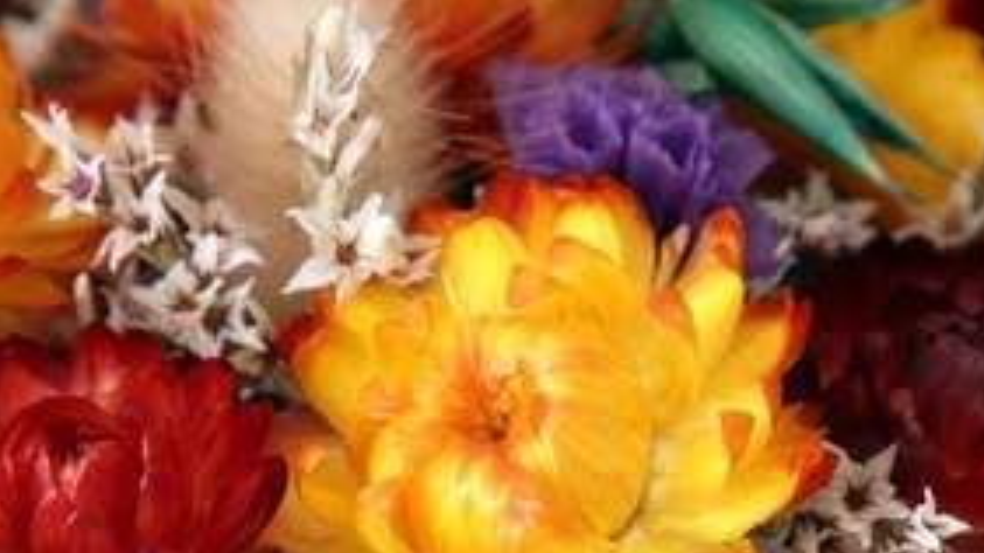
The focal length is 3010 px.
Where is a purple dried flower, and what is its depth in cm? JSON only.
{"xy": [639, 145], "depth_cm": 25.0}
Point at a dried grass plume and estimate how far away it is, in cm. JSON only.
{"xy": [274, 89], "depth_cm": 25.2}
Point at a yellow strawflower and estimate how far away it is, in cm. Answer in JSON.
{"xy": [548, 449], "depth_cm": 22.9}
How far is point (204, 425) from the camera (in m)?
0.231
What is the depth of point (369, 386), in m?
0.236
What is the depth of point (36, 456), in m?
0.227
